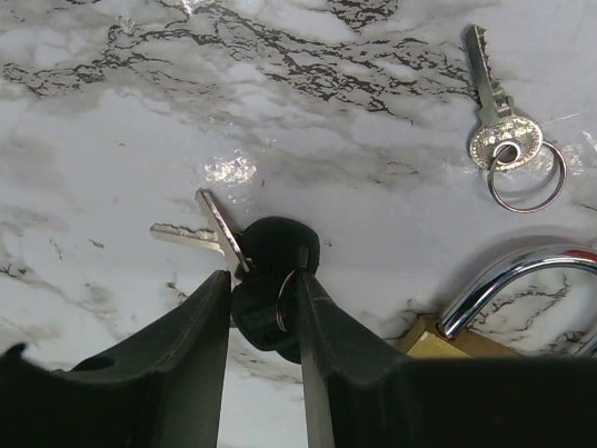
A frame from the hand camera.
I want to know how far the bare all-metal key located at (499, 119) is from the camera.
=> 13.1 centimetres
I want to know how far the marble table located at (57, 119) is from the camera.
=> 14.6 centimetres
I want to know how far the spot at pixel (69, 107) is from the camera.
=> 14.4 centimetres
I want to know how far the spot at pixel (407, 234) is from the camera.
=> 15.3 centimetres
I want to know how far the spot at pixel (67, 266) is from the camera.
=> 17.5 centimetres
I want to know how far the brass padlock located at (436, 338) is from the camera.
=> 15.5 centimetres
